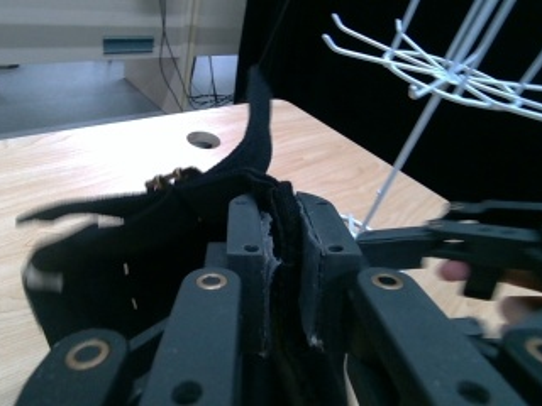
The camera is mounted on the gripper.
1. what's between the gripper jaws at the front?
Part of a dark fabric item is between the jaws.
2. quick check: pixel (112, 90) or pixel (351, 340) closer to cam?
pixel (351, 340)
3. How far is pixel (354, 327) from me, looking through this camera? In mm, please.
around 78 millimeters
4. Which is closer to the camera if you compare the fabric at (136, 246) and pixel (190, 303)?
pixel (190, 303)
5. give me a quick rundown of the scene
A dark gripper in the foreground has a black fabric item with brass-colored hardware between its jaws, over a light wood-look tabletop. A white wire rack stands on the right against a black background, with another dark gripper-like device and some fingers near the right edge. Behind the table are a gray floor, a pale panel and some loose cables.
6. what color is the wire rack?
White
